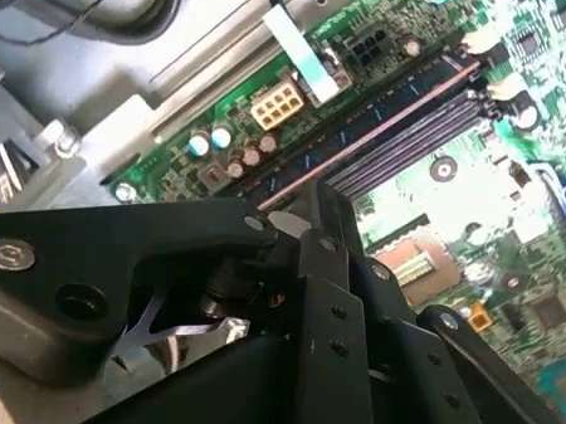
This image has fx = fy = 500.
- distance camera to pixel <99, 93>: 215 millimeters
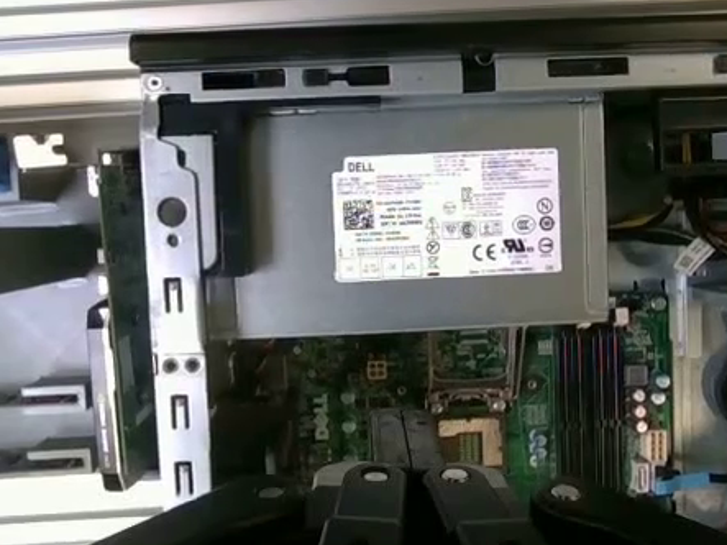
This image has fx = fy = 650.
- distance camera to pixel <632, 202>: 374 millimeters
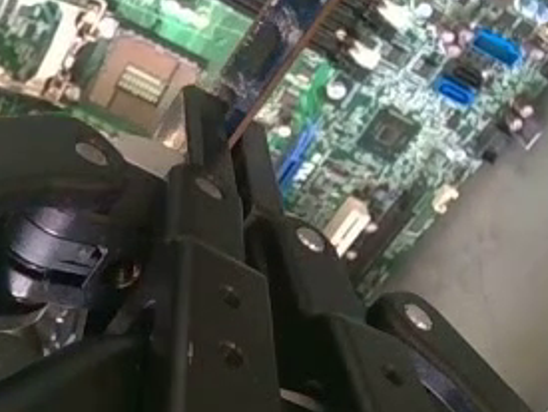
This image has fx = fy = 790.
- distance camera to pixel <244, 180>: 144 millimeters
